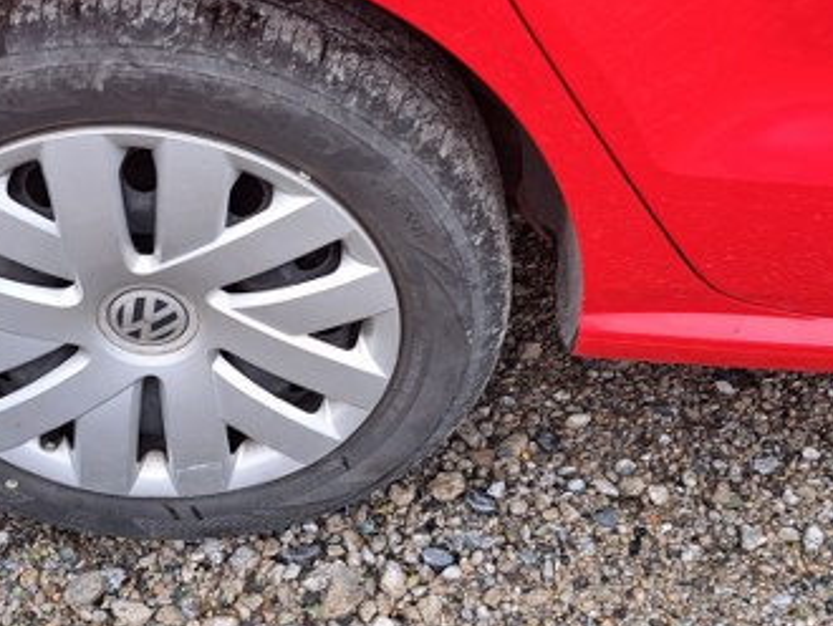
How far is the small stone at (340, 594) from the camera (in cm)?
124.6
